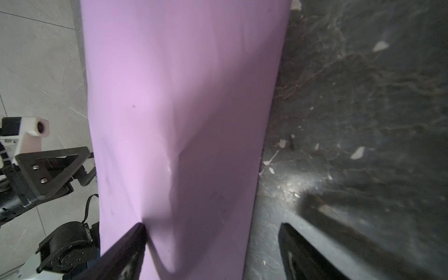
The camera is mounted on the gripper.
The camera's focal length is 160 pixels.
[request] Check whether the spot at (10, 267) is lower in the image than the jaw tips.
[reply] Yes
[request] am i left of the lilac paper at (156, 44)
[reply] No
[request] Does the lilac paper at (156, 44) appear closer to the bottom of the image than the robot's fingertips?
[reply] No
